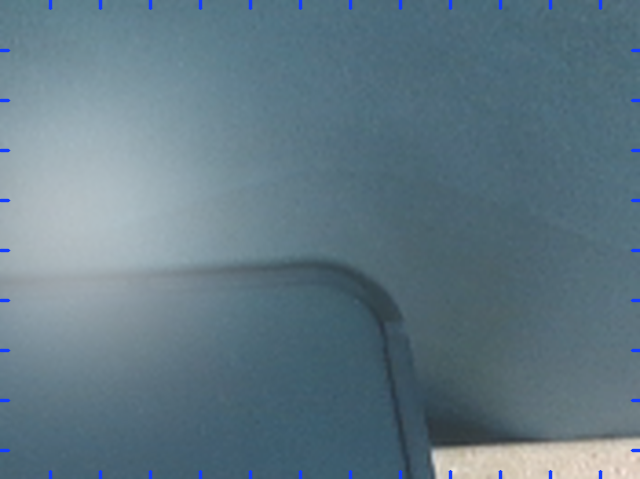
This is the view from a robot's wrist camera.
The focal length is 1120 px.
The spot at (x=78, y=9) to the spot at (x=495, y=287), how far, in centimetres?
21.8 centimetres.
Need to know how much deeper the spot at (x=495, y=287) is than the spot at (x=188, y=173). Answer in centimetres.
7.8 centimetres.
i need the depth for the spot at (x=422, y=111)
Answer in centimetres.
36.6 centimetres.
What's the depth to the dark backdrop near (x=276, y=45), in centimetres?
33.0 centimetres.
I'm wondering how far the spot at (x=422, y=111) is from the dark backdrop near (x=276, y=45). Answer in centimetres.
6.0 centimetres.
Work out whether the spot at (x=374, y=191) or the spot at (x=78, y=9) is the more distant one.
The spot at (x=374, y=191).
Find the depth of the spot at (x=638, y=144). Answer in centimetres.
35.7 centimetres.
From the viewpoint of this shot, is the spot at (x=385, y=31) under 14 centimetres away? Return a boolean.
False
